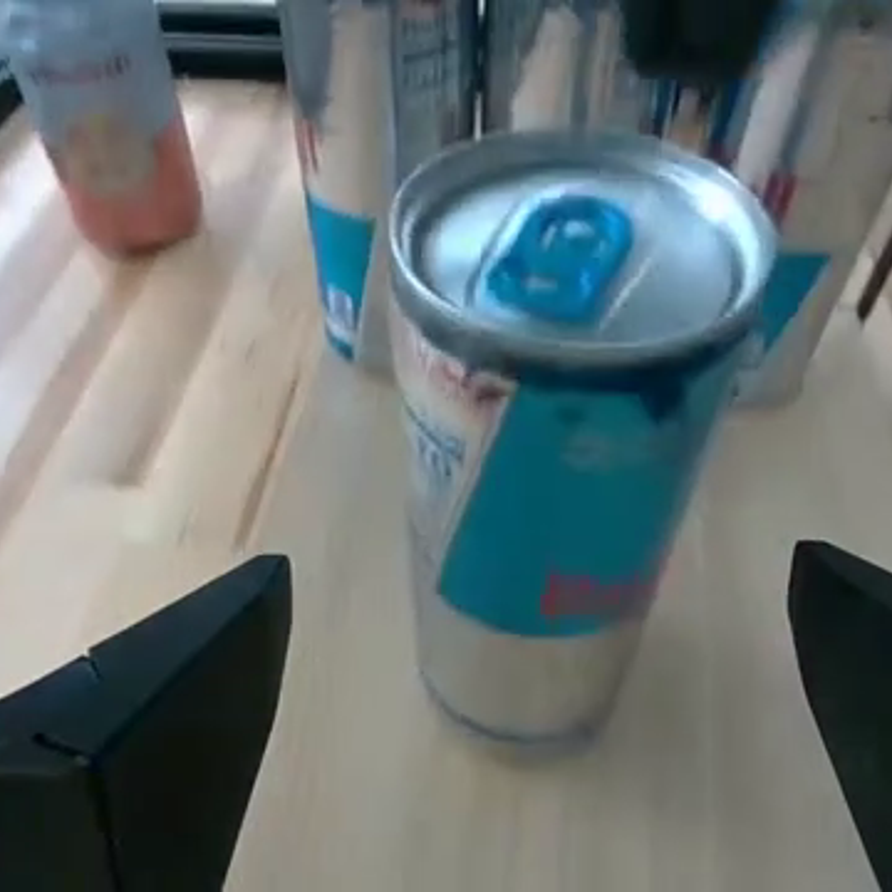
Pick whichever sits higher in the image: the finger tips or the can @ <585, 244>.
the can @ <585, 244>
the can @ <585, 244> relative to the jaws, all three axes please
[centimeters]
right: 1.0 cm, then up: 4.4 cm, then forward: 2.1 cm
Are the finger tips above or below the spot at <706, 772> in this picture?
above
